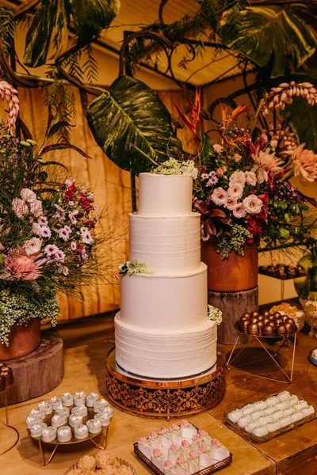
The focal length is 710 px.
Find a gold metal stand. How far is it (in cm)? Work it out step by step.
Location: (268, 357)
Endpoints: (230, 354), (294, 361)
Size in the image = √((294 - 230)² + (361 - 354)²) = 64 px
Real size ≈ 19.8 cm
Distance = focal length · real size / size in the image = 710 · 19.8 / 64 = 219.7 cm
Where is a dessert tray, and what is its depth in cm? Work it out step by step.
Location: (182, 451)
Endpoints: (134, 447), (231, 454)
Size in the image = √((231 - 134)² + (454 - 447)²) = 97 px
Real size ≈ 22.3 cm
Distance = focal length · real size / size in the image = 710 · 22.3 / 97 = 163.2 cm
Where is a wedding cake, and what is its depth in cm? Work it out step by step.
Location: (169, 287)
Endpoints: (166, 175), (166, 378)
Size in the image = 378 - 175 = 203 px
Real size ≈ 53.1 cm
Distance = focal length · real size / size in the image = 710 · 53.1 / 203 = 185.7 cm
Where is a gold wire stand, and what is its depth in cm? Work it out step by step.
Location: (71, 442)
Endpoints: (40, 451), (106, 436)
Size in the image = √((106 - 40)² + (451 - 436)²) = 68 px
Real size ≈ 16.8 cm
Distance = focal length · real size / size in the image = 710 · 16.8 / 68 = 175.4 cm
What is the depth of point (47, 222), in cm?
187.9
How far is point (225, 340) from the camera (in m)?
2.301
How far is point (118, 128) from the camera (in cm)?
231.3
